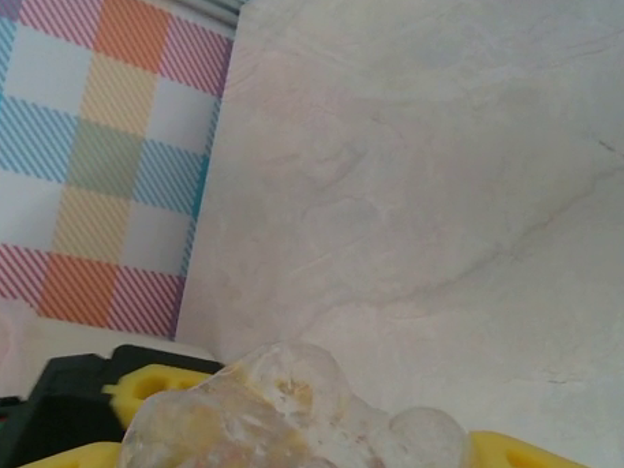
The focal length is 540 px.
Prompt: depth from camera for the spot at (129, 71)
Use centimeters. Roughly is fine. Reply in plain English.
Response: That's 71 cm.

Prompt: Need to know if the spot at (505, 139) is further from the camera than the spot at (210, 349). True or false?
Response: False

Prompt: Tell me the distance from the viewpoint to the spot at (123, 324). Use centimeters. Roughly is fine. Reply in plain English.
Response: The camera is 70 cm from the spot at (123, 324).

